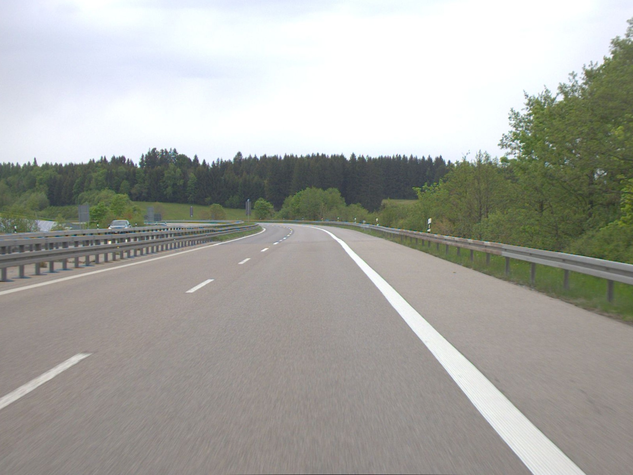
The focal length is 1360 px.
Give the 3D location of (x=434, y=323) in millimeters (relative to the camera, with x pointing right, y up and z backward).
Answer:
(1682, -1218, -19325)

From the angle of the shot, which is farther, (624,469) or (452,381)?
(452,381)

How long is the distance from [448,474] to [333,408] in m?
2.82

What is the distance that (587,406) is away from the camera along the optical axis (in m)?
11.0

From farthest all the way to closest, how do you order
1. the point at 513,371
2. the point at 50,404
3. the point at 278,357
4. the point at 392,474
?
the point at 278,357 > the point at 513,371 > the point at 50,404 > the point at 392,474

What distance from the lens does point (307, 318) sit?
20.0 m

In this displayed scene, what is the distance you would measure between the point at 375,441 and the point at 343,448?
1.30 feet

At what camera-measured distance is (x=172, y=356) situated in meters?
14.7

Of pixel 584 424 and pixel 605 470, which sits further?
pixel 584 424

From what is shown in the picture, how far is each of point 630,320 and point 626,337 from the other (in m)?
3.04

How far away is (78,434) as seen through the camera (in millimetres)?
9491

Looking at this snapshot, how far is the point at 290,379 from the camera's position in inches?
502

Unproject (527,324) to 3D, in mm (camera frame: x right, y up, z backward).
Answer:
(2967, -1217, -18978)

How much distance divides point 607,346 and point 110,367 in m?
6.03

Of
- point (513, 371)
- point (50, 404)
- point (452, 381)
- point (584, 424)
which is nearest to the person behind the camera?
point (584, 424)

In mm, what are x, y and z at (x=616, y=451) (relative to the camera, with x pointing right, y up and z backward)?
(1982, -1401, -8928)

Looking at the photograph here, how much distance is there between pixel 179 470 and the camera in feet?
26.9

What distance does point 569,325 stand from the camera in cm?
1913

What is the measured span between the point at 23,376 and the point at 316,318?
301 inches

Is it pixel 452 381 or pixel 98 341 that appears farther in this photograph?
pixel 98 341

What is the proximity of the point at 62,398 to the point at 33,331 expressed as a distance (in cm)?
685

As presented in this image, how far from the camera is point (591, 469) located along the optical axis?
8.21 metres

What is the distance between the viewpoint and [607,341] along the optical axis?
16752 mm
